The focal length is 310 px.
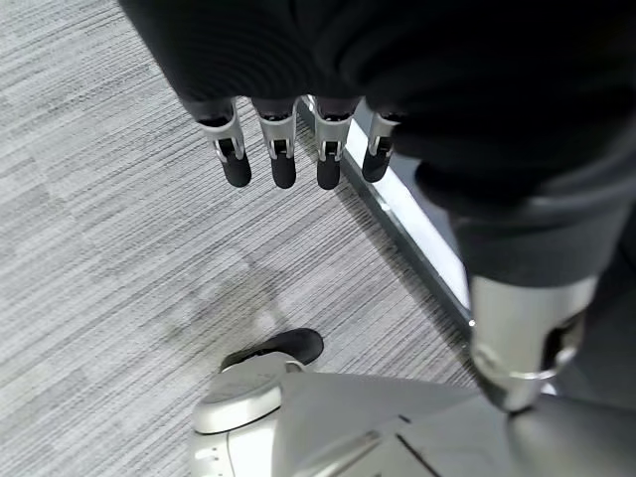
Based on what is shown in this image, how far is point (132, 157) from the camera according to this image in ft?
1.950

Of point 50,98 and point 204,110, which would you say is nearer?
point 204,110

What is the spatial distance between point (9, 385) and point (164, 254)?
1.040 ft

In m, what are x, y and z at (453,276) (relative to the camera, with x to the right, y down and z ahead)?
(0.206, 0.034, 0.495)

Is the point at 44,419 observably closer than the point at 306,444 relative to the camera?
No

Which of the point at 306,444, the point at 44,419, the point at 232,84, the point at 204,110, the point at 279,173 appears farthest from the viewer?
the point at 44,419

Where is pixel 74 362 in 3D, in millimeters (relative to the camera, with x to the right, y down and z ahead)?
(-423, 180, 519)

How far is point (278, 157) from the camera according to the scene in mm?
178

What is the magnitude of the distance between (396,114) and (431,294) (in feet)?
2.029

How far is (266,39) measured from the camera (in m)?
0.061

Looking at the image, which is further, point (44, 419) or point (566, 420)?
point (44, 419)

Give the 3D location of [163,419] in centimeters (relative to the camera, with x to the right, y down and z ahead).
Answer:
(-27.5, 28.0, 52.5)

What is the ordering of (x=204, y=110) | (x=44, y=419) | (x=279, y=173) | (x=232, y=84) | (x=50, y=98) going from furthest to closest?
(x=50, y=98) → (x=44, y=419) → (x=279, y=173) → (x=204, y=110) → (x=232, y=84)

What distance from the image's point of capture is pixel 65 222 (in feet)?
1.827

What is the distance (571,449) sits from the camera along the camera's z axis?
89mm

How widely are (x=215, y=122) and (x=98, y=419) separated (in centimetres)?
60.6

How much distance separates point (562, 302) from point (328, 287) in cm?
55.5

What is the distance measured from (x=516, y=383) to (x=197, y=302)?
1.869ft

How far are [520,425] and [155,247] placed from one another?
60.8 cm

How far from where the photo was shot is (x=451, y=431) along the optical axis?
0.388 feet

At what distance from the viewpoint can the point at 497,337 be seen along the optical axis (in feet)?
0.230

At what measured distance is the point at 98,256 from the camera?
0.555 metres

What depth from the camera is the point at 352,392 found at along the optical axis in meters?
0.179
